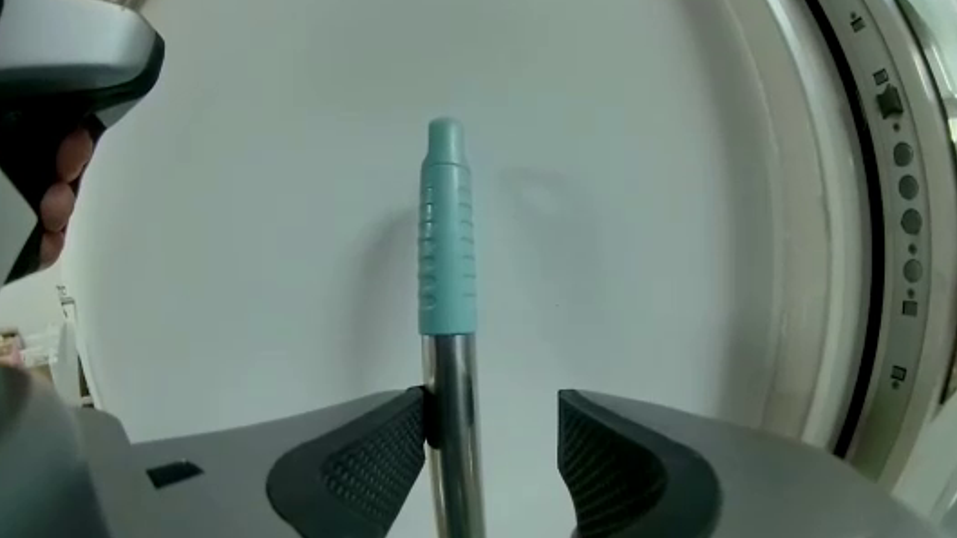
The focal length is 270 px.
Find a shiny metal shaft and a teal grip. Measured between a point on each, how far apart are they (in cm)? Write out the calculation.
Shiny metal shaft: at (449, 355), depth ≈ 9.5 cm
Teal grip: at (445, 176), depth ≈ 10.4 cm
Offset in the image plane ≈ 6.7 cm
Depth offset = 10.4 − 9.5 = 0.9 cm
Straight-line distance = √(offset in the image plane² + depth offset²) = √(6.7² + 0.9²) = 6.8 cm
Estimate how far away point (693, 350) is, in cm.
12.8
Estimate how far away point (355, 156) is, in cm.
16.3
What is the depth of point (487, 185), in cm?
14.9
